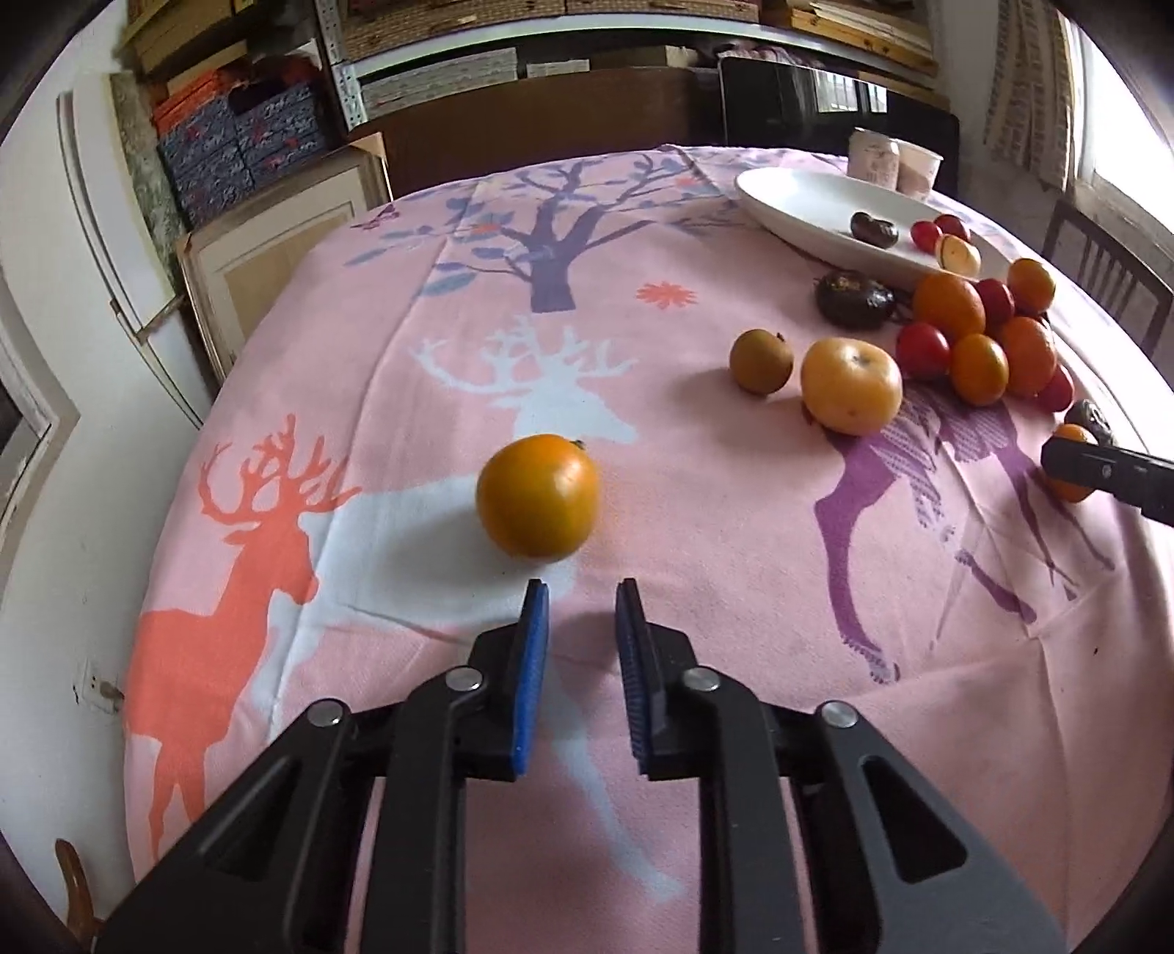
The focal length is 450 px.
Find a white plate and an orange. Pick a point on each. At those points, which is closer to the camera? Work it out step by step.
White plate: pixel (808, 210), depth ~ 31.0 cm
Orange: pixel (540, 485), depth ~ 11.7 cm
Depths: 11.7 < 31.0
Answer: orange
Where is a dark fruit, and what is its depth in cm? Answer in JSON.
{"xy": [850, 299], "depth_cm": 19.1}
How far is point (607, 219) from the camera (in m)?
0.31
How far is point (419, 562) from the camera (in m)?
0.14
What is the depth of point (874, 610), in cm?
11.5
